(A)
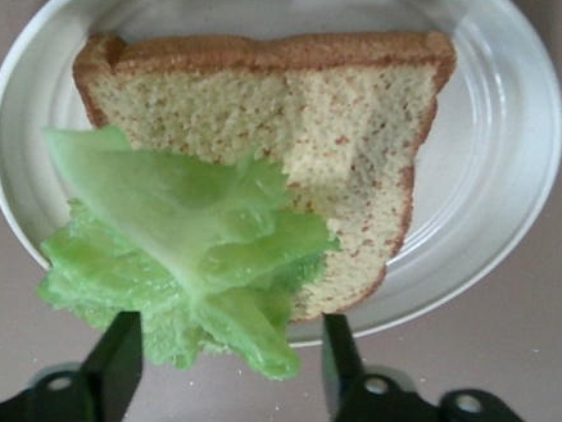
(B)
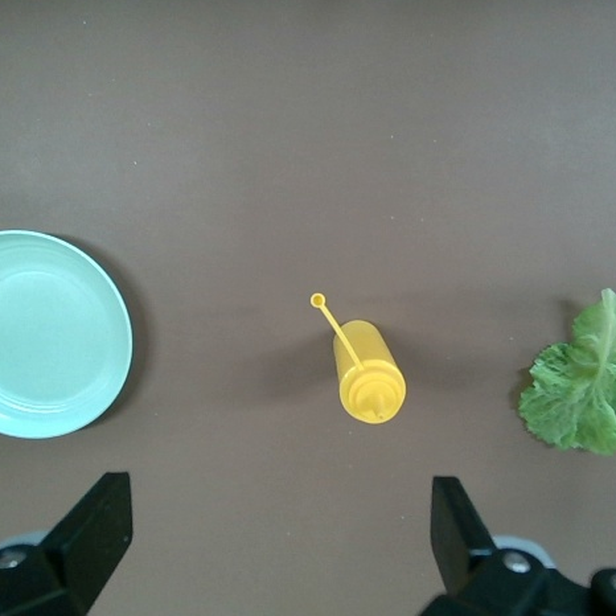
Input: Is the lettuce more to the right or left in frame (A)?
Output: Left.
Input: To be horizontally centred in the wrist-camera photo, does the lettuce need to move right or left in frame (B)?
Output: Left.
